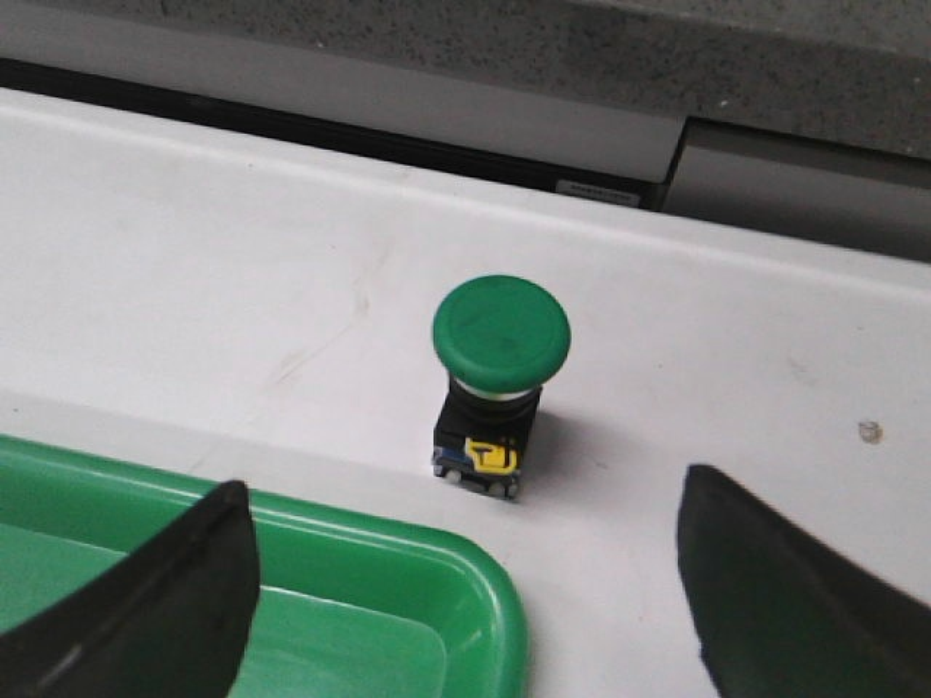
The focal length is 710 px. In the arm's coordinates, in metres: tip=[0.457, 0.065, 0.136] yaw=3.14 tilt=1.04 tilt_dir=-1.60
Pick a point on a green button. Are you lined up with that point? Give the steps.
Green button: at (499, 326)
Spot straight below the gripper: (461, 686)
Offset right in the image ≈ 0.009 m
Offset up in the image ≈ 0.075 m
Image right, in the arm's axes = (cos(yaw), sin(yaw)) = (cos(3.14), sin(3.14)) = (-1.000, 0.002)
Image up, in the arm's axes = (-sin(yaw), cos(yaw)) = (-0.002, -1.000)
Move = offset right × image right + offset up × image up = 0.009 × (-1.000, 0.002) + 0.075 × (-0.002, -1.000) = (-0.009, -0.075) m
New position = tip + move = (0.457, 0.065) + (-0.009, -0.075) = (0.448, -0.010) m
Distance to move = √((-0.009)² + (-0.075)²) = 0.076 m
Lined up (within 0.02 m)? 0.076 ≥ 0.02, so no
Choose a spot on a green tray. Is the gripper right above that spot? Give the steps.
Green tray: at (380, 607)
Spot straight below the gripper: (461, 686)
Offset right in the image ≈ -0.024 m
Offset up in the image ≈ 0.025 m
Image right, in the arm's axes = (cos(yaw), sin(yaw)) = (cos(3.14), sin(3.14)) = (-1.000, 0.002)
Image up, in the arm's axes = (-sin(yaw), cos(yaw)) = (-0.002, -1.000)
Move = offset right × image right + offset up × image up = -0.024 × (-1.000, 0.002) + 0.025 × (-0.002, -1.000) = (0.024, -0.025) m
New position = tip + move = (0.457, 0.065) + (0.024, -0.025) = (0.481, 0.040) m
Distance to move = √(0.024² + (-0.025)²) = 0.035 m
Lined up (within 0.02 m)? 0.035 ≥ 0.02, so no
